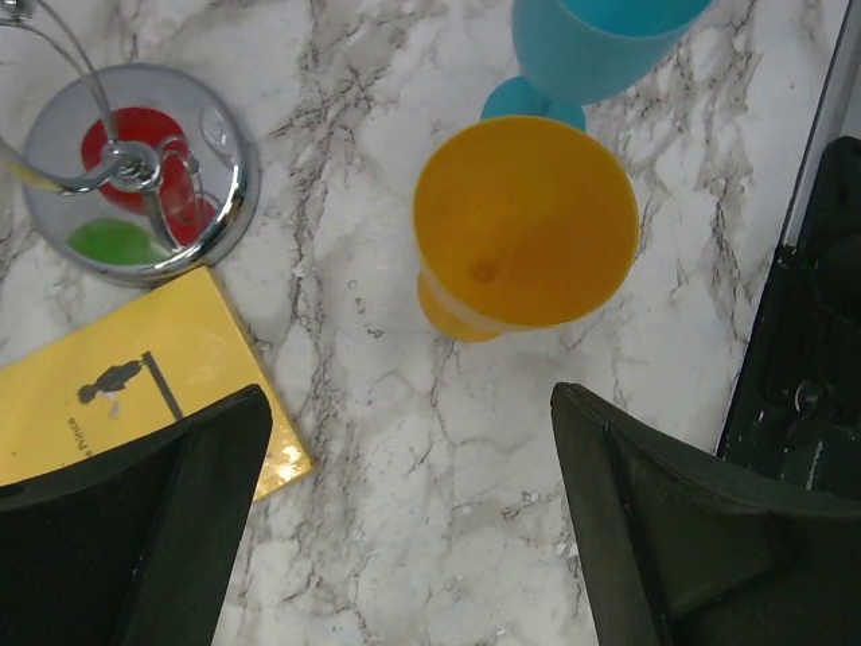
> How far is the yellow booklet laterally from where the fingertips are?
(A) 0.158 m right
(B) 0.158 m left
(B) 0.158 m left
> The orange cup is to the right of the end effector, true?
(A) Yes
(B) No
(A) Yes
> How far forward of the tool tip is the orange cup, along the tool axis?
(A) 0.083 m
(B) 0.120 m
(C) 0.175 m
(B) 0.120 m
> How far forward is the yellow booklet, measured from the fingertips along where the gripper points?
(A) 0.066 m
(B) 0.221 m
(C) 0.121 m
(C) 0.121 m
